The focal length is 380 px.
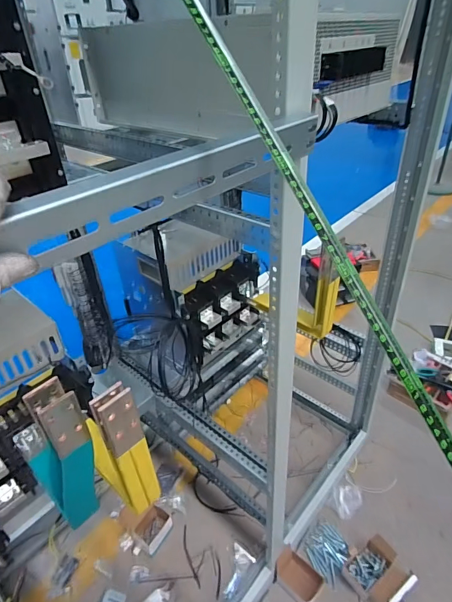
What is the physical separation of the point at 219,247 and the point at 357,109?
610 millimetres

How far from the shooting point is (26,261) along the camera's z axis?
0.883 feet

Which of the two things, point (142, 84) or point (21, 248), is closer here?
point (21, 248)

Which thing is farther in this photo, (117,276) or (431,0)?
(117,276)

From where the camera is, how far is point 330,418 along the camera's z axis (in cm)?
189.7

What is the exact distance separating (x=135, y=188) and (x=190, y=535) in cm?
155.6

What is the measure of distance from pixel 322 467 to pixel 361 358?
546 millimetres

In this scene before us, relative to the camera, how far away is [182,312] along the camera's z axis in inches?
46.45

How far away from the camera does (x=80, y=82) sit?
3.102 ft

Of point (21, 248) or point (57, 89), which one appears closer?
point (21, 248)

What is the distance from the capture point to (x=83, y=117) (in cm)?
99.0

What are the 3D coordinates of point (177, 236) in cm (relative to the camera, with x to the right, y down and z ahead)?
(-14.9, -20.5, 119.0)

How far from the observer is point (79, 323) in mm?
1256

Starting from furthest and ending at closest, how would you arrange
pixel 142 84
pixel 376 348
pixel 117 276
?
pixel 376 348, pixel 117 276, pixel 142 84

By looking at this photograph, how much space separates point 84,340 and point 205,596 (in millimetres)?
984

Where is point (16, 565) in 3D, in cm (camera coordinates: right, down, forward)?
(-75.8, 95.7, 142.6)

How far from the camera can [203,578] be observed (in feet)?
4.606

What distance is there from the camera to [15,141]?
66.5 cm

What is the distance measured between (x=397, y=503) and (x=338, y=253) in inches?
66.97

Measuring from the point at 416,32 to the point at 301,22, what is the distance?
0.724 meters

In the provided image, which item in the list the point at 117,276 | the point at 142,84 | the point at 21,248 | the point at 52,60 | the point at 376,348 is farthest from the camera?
the point at 376,348

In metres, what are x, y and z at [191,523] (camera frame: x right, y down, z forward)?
(-0.137, 0.881, 1.546)

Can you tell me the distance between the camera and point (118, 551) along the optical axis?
4.800 ft
